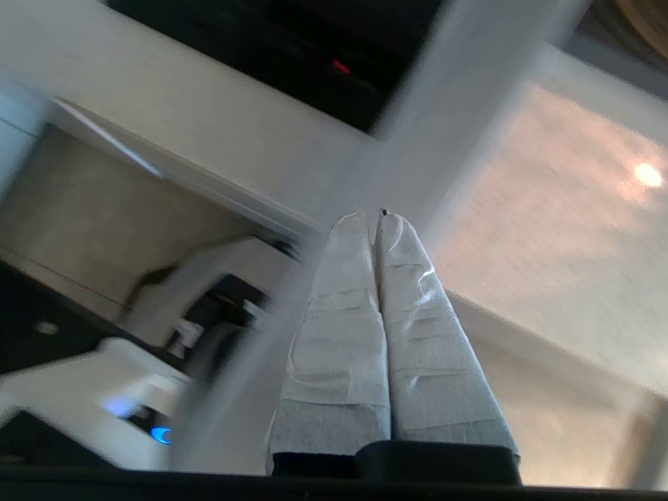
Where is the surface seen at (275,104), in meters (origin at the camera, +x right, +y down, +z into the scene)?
(-0.057, -0.142, 0.433)

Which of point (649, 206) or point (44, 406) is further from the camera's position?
point (649, 206)

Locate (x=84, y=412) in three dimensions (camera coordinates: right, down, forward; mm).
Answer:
(-161, 105, 282)

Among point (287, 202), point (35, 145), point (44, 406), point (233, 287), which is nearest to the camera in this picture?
point (44, 406)

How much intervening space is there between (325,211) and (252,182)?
0.075 meters

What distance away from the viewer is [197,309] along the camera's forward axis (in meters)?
1.031

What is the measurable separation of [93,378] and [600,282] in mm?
464

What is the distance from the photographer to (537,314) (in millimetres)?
435

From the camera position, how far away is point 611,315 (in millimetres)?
441

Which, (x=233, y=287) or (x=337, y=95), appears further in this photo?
(x=233, y=287)

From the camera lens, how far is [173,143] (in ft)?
1.404

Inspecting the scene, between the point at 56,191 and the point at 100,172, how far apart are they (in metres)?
0.137

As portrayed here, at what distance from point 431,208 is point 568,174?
14.3 centimetres

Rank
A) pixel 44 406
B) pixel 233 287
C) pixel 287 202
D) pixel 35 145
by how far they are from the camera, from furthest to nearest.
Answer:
pixel 35 145 > pixel 233 287 > pixel 287 202 > pixel 44 406

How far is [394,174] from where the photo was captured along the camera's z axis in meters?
0.435

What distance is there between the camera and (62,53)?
427 mm

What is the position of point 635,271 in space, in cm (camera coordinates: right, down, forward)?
(29.9, 2.0, 44.5)

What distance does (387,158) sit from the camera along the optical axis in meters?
0.435

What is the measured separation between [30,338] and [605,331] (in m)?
0.576

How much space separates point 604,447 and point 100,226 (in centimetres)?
127.9

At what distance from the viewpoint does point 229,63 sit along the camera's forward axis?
0.433 metres

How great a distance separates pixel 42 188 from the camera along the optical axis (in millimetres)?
1266

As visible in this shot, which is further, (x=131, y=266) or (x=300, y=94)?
(x=131, y=266)
